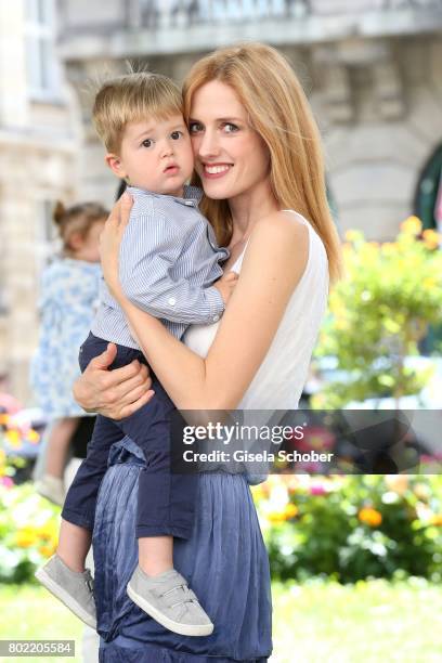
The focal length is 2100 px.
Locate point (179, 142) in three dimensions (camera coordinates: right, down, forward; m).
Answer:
(-0.08, -0.34, 3.79)

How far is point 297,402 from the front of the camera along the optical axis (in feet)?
12.4

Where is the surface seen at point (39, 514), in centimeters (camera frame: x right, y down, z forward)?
(-90, 91, 1046)

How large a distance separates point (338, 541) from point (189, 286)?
6.47 meters

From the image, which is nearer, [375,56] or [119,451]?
[119,451]

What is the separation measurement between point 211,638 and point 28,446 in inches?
431

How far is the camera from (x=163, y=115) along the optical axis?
3747 mm

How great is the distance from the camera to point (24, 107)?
3051 cm

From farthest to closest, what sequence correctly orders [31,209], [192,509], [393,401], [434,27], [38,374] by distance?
[31,209]
[434,27]
[393,401]
[38,374]
[192,509]

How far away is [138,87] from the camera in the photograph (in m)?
3.78

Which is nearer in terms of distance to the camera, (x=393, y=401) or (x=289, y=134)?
(x=289, y=134)

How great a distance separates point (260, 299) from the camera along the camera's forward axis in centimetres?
355

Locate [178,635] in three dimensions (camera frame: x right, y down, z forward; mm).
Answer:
(-72, 511, 3539)

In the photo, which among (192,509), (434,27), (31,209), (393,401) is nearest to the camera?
(192,509)

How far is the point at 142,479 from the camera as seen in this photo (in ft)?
11.8

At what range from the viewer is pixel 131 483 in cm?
367

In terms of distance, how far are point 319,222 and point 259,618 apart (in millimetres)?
728

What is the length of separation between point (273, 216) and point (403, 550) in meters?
6.36

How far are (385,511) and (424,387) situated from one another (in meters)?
2.62

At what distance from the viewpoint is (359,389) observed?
505 inches

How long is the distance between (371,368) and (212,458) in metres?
9.50

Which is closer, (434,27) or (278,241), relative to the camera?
(278,241)

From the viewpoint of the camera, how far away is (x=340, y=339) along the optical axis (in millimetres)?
13071
